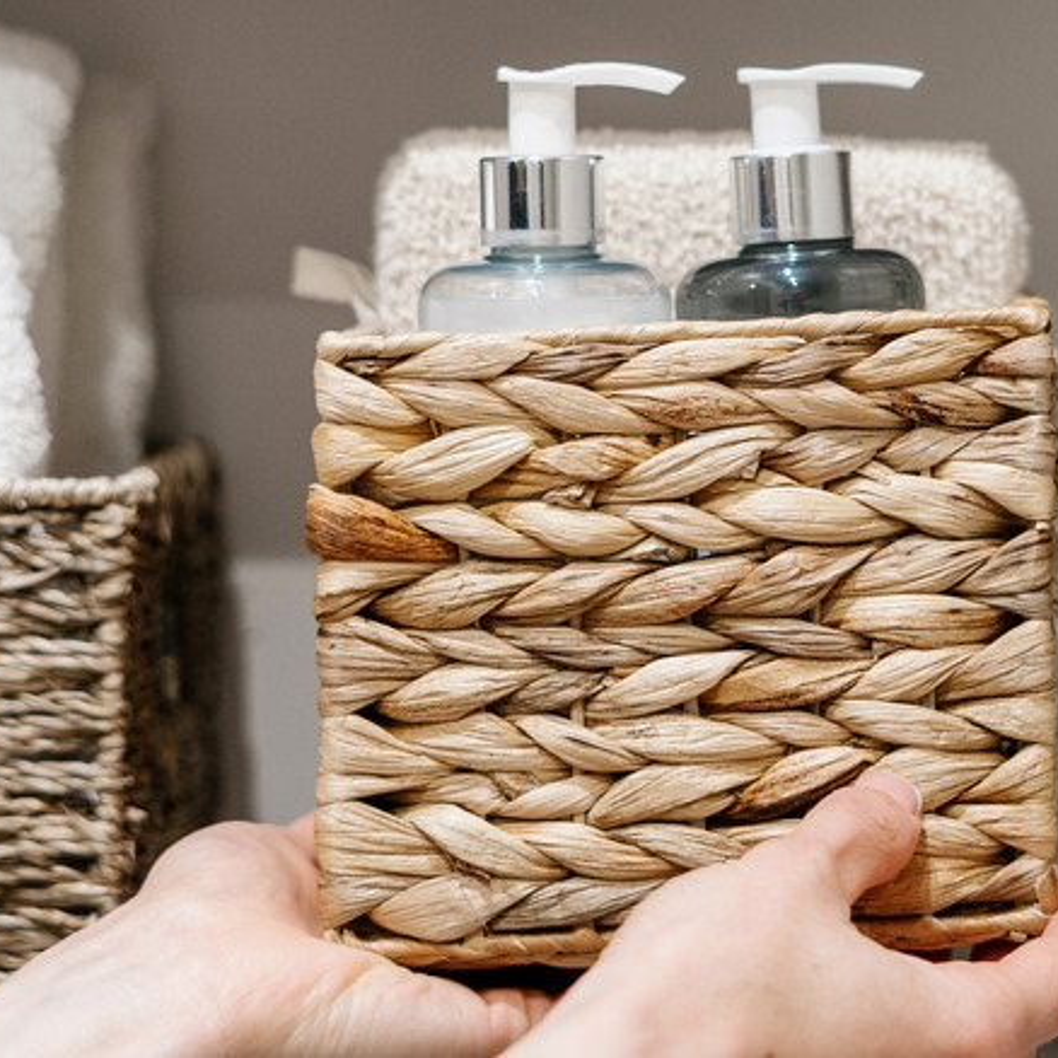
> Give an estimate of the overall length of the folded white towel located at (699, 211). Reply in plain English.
The object referred to as the folded white towel located at (699, 211) is roughly 19.2 centimeters long.
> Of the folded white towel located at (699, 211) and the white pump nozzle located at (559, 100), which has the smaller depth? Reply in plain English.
Between the folded white towel located at (699, 211) and the white pump nozzle located at (559, 100), the one that comes first in depth is the white pump nozzle.
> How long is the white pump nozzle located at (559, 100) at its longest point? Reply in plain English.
Along its longest axis, the white pump nozzle located at (559, 100) measures 4.3 centimeters.
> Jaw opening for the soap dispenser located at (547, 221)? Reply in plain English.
The soap dispenser located at (547, 221) has a width of 6.6 centimeters.
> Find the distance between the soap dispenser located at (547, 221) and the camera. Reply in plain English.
From where the picture was taken, the soap dispenser located at (547, 221) is about 55.3 centimeters away.
